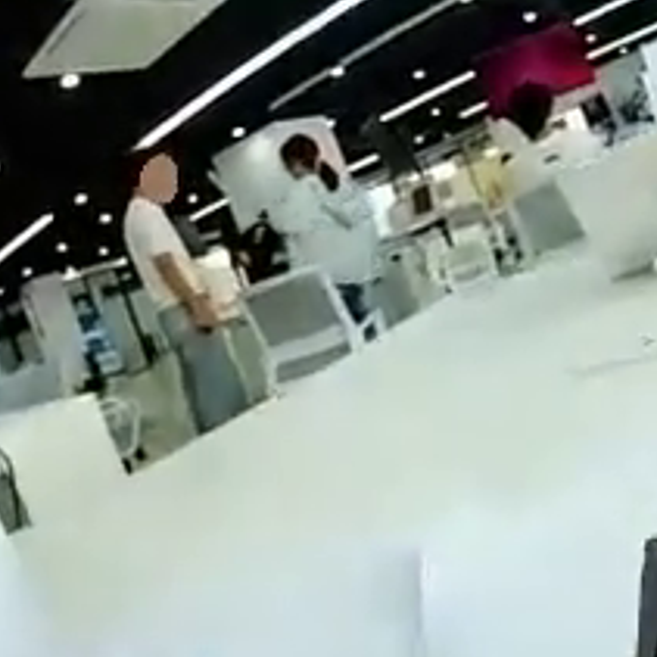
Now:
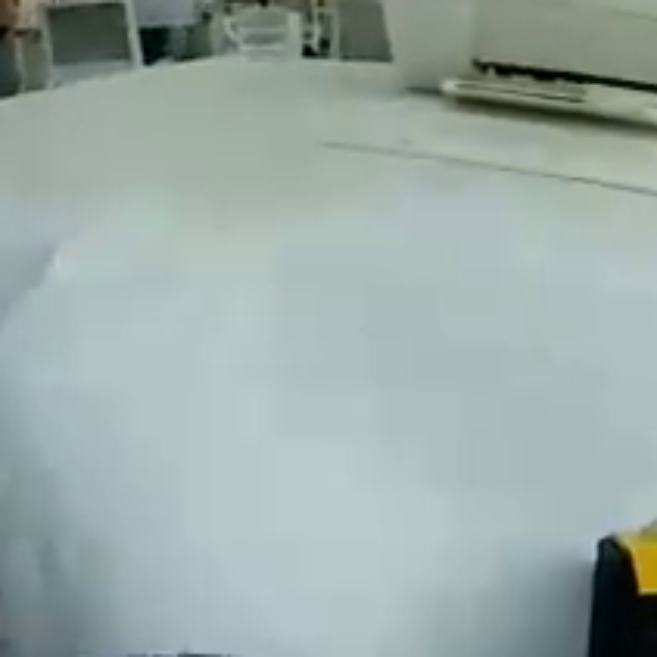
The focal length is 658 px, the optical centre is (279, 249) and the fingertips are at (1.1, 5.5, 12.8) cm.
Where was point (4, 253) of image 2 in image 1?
[347, 576]
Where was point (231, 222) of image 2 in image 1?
[537, 490]
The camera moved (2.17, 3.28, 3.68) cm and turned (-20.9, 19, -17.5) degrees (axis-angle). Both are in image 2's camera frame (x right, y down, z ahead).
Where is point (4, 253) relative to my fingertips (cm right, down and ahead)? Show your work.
Same point in image 1: (347, 576)
Lens distortion: too large to triangulate
Depth ~ 26.6 cm
Right of the camera ~ -11.9 cm
Down from the camera ~ 0.2 cm
Offset = (right, down, depth) - fingertips = (-11.9, 0.2, 26.6) - (1.1, 5.5, 12.8) = (-13.0, -5.3, 13.8) cm
Would the fingertips close on that exact spot? no
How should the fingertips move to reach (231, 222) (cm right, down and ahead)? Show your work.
Same point in image 1: (537, 490)
Lens distortion: too large to triangulate
Depth ~ 29.9 cm
Right of the camera = (x - centre x) * depth / focal length = (231 - 279) * 29.9 / 658 = -2.2 cm
Down from the camera = (y - centre y) * depth / focal length = (222 - 249) * 29.9 / 658 = -1.2 cm
Offset = (right, down, depth) - fingertips = (-2.2, -1.2, 29.9) - (1.1, 5.5, 12.8) = (-3.3, -6.7, 17.1) cm
Would the fingertips close on that exact spot? no
